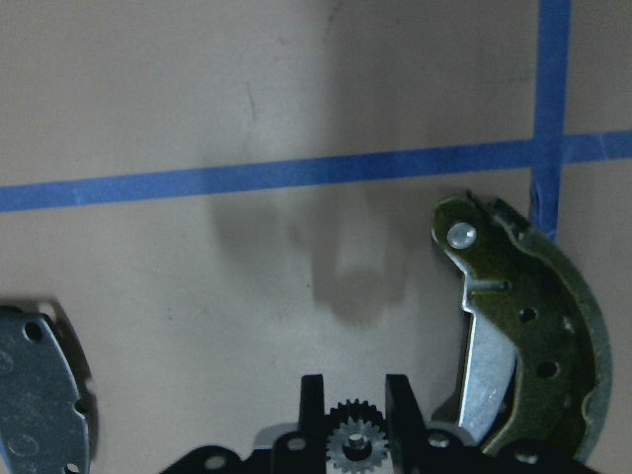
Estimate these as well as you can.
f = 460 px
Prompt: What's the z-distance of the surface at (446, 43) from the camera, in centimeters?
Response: Around 14.8 cm.

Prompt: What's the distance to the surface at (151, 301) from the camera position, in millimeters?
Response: It's roughly 186 mm from the lens.

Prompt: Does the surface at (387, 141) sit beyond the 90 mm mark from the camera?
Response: Yes

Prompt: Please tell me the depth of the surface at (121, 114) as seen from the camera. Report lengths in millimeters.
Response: It's roughly 159 mm from the lens.

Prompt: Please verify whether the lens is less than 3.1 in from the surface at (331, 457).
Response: No

